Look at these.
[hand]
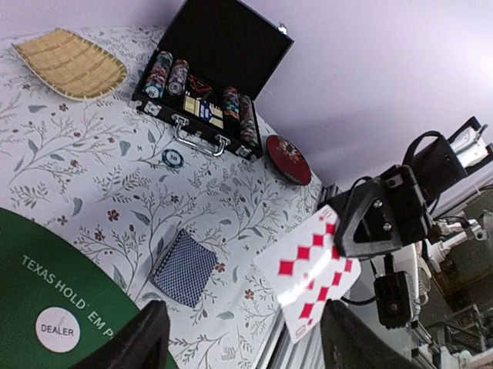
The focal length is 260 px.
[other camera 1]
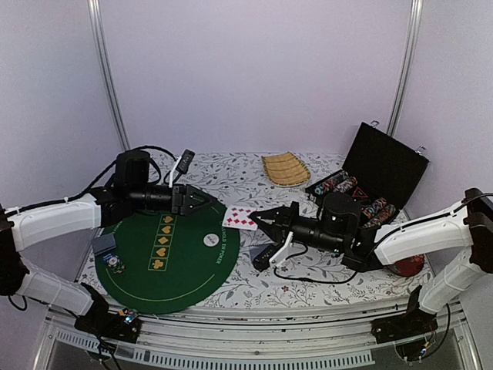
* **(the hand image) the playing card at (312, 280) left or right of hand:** right
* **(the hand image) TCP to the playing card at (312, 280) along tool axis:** 0.042 metres
